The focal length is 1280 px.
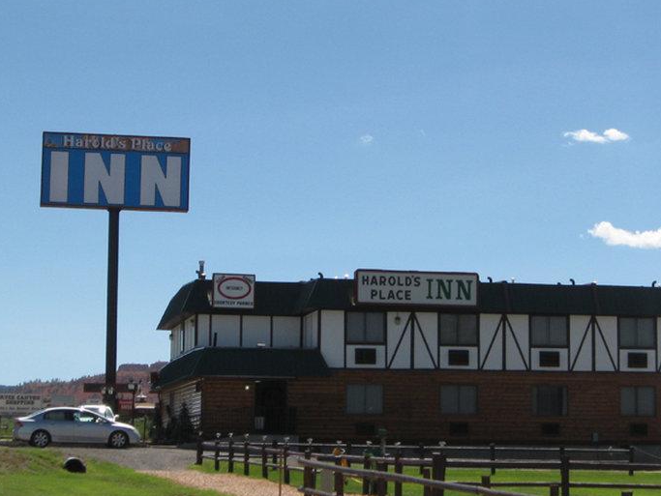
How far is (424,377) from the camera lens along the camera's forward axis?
2052 inches

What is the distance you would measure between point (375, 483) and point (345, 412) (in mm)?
24679

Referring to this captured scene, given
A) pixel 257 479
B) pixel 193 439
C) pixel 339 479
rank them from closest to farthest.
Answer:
pixel 339 479
pixel 257 479
pixel 193 439

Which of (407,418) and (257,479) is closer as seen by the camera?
(257,479)

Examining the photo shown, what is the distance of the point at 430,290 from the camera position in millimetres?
52235

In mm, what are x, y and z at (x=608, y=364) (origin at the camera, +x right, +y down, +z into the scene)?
(11748, 4955, 53767)

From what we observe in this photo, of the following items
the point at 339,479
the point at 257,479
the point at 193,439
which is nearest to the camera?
the point at 339,479

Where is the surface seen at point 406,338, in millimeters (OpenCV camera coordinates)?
(3132, 3728, 52315)

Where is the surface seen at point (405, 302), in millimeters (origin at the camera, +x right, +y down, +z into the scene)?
(3023, 2200, 51827)

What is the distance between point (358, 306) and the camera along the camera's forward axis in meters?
52.1

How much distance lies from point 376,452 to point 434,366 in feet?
73.1

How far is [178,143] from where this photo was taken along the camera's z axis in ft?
184

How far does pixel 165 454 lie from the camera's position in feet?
130

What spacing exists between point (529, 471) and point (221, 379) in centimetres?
1594

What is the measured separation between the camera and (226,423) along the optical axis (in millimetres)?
50483

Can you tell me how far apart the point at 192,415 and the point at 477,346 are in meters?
12.1

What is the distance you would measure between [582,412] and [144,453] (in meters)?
21.1

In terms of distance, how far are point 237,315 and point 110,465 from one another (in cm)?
2019

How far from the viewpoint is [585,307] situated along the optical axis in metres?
53.7

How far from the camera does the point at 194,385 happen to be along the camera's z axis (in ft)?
173

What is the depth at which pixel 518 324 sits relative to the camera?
2102 inches

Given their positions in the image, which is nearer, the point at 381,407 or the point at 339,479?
the point at 339,479

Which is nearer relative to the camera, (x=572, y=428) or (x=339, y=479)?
(x=339, y=479)
